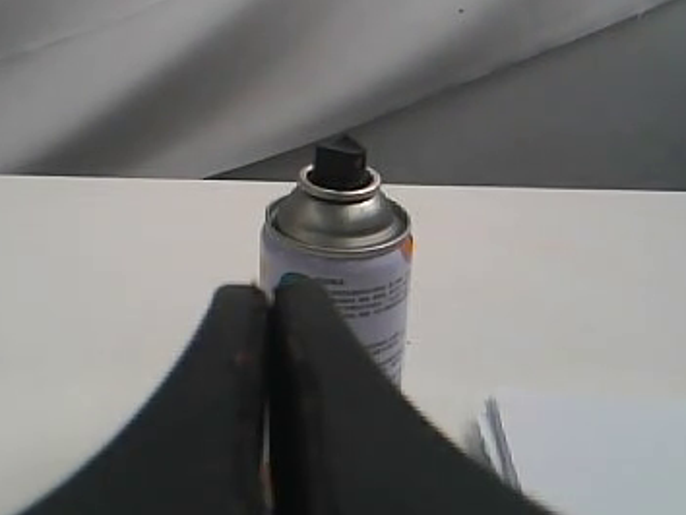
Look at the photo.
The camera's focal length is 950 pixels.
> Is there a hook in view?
No
> Estimate the distance from the camera to the can. If something is missing from the image, reply "null".
The depth is 34.9 cm.
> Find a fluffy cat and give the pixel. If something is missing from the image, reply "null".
null
